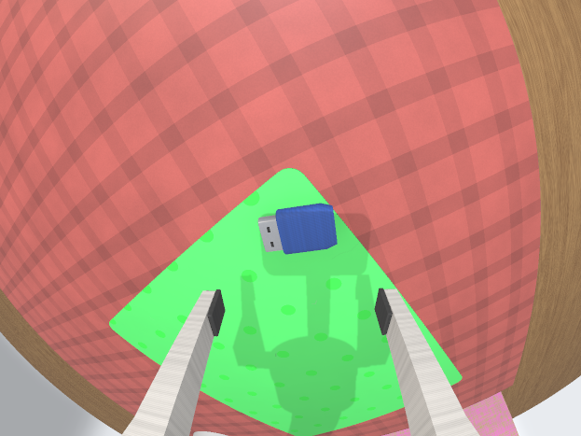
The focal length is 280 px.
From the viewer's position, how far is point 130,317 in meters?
0.205

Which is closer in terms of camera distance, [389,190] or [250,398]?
[389,190]

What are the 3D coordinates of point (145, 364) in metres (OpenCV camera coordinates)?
(-0.157, 0.158, 0.243)

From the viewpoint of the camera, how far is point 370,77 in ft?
0.390

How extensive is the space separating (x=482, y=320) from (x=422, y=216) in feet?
0.438

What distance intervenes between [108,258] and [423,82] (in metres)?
0.235

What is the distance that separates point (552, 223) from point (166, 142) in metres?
1.637

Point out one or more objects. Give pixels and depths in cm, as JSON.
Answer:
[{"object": "plug", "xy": [299, 229], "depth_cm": 14.5}]

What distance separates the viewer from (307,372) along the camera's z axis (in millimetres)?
221

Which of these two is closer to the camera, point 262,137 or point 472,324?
point 262,137

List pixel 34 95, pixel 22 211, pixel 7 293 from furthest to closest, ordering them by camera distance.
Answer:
pixel 7 293 > pixel 22 211 > pixel 34 95

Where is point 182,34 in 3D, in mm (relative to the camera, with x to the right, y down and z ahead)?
(-55, -93, 112)

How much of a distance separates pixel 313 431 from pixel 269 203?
13.03 inches

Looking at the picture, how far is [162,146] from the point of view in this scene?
0.456 ft

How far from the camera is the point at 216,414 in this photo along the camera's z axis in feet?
0.936

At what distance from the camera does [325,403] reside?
0.251 m

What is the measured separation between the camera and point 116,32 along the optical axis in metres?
0.109

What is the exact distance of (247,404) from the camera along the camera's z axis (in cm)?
26.1
